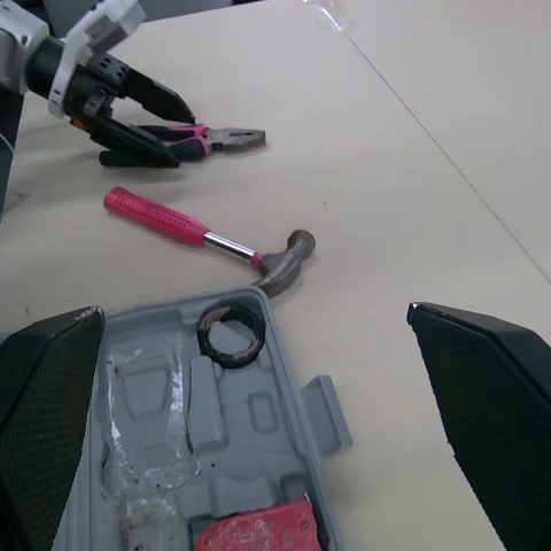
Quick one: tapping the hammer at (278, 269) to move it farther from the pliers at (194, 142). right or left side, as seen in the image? Left.
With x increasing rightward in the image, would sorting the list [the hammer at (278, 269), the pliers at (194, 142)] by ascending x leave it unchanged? No.
